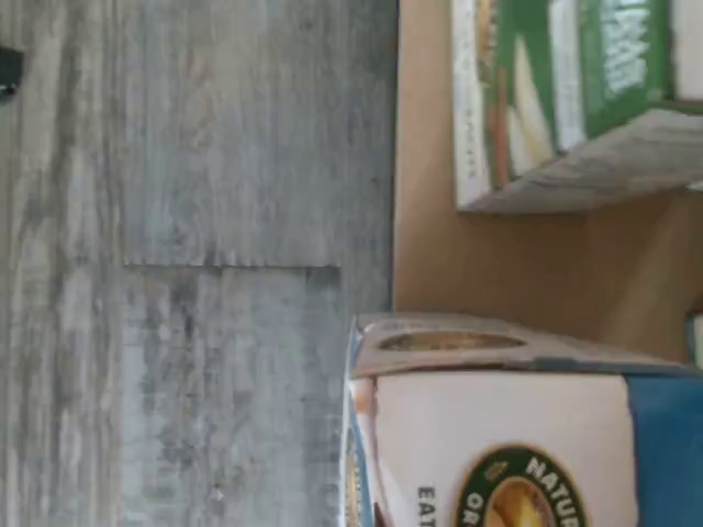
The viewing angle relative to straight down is 2 deg.
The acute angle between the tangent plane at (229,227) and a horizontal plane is 0 deg.
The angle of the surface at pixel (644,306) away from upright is 89 deg.
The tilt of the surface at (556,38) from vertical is 2 deg.
